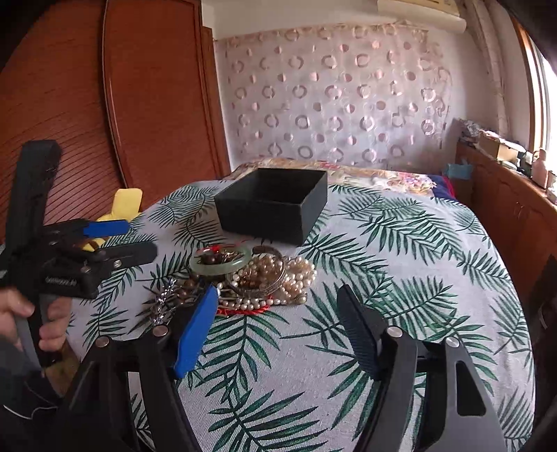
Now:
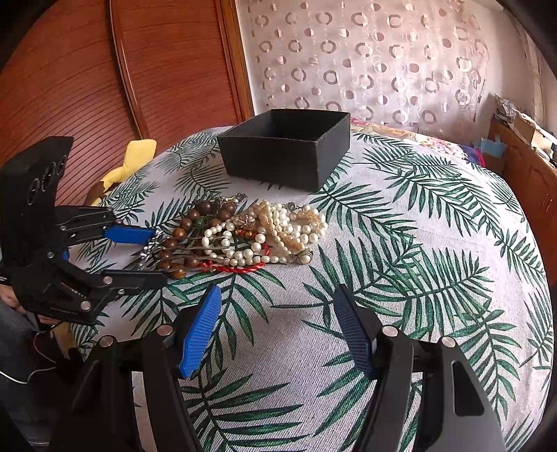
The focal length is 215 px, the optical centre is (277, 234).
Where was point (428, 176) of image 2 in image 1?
[396, 218]
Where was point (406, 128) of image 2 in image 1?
[375, 165]
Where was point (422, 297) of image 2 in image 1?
[396, 317]
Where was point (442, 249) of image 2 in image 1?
[410, 278]
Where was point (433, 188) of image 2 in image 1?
[400, 229]
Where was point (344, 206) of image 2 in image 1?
[326, 254]
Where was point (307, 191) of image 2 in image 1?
[295, 244]
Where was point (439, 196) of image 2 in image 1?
[405, 235]
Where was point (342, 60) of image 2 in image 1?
[312, 104]
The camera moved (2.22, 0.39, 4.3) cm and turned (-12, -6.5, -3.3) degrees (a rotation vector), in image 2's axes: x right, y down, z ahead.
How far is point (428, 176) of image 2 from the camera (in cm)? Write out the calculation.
Match in image 1: (396, 218)
Lens distortion: too large to triangulate
Depth by eye ≈ 22.3 cm
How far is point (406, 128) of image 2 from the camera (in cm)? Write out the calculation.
Match in image 1: (375, 165)
Lens distortion: too large to triangulate
Depth by eye ≈ 158.6 cm
